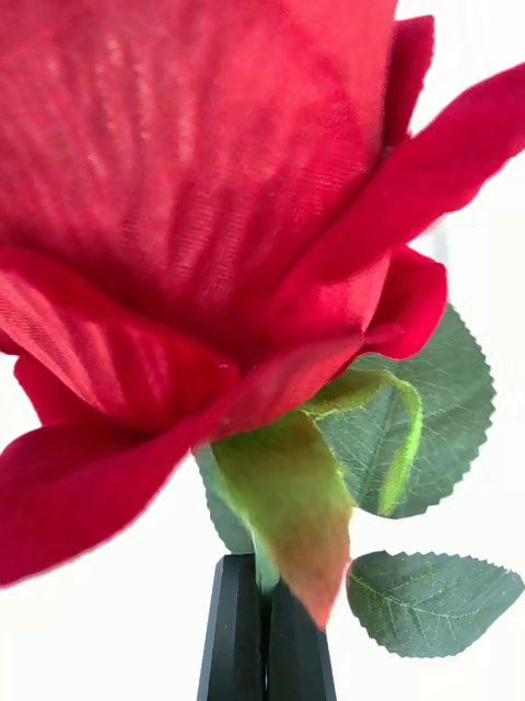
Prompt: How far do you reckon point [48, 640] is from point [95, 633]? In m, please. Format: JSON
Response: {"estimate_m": 0.029}

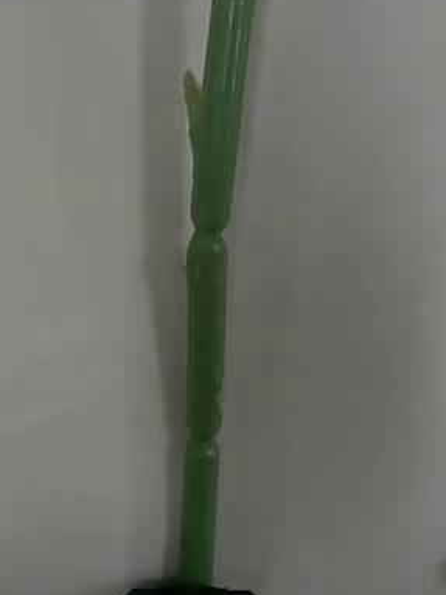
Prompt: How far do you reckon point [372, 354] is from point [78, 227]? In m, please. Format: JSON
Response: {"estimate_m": 0.054}

